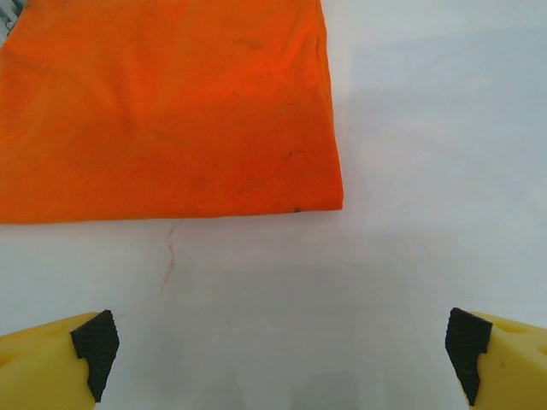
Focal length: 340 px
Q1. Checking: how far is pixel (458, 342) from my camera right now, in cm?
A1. 9 centimeters

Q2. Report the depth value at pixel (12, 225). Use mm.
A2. 201 millimeters

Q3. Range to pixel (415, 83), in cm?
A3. 22 centimeters

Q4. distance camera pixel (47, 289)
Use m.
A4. 0.18 meters

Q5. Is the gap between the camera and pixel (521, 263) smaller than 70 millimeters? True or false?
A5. false

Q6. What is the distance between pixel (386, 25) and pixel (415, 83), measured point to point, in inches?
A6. 3 inches

